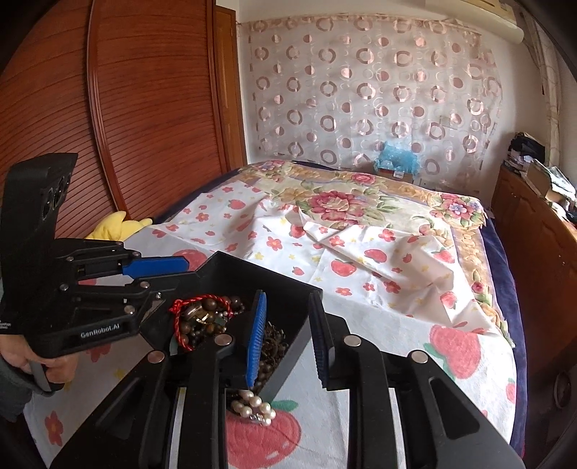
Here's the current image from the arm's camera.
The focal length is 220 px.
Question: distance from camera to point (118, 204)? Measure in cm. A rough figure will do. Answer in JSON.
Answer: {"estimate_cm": 71}

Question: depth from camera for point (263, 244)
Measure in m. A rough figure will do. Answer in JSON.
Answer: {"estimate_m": 0.65}

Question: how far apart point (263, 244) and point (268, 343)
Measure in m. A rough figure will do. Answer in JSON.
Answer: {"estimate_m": 0.46}

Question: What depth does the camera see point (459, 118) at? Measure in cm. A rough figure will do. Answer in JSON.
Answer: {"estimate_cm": 114}

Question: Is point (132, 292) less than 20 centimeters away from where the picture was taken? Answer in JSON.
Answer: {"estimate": true}

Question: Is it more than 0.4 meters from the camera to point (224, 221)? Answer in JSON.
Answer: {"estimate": true}

